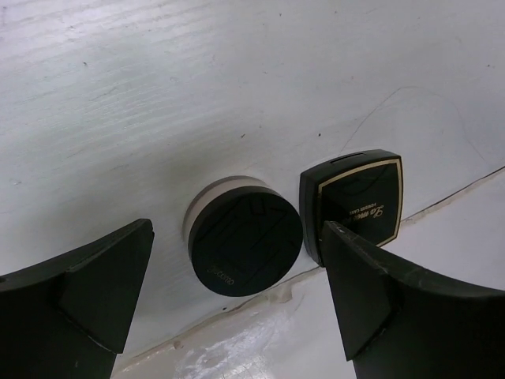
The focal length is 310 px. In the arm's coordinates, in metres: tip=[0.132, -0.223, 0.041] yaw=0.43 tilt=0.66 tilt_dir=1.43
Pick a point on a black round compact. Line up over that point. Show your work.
Black round compact: pixel (242, 229)
Where the gripper would land: (232, 223)
Offset right in the picture ≈ 0.005 m
Offset up in the picture ≈ -0.004 m
Picture right, in the arm's axes = (cos(yaw), sin(yaw)) = (cos(0.43), sin(0.43)) = (0.909, 0.417)
Picture up, in the arm's axes = (-sin(yaw), cos(yaw)) = (-0.417, 0.909)
Move = offset right × picture right + offset up × picture up = 0.005 × (0.909, 0.417) + (-0.004) × (-0.417, 0.909) = (0.006, -0.002) m
Goal = tip + move = (0.132, -0.223) + (0.006, -0.002) = (0.138, -0.225) m
Distance to move = √(0.006² + (-0.002)²) = 0.006 m
Lined up to begin with (within 0.02 m)? 0.006 < 0.02, so yes
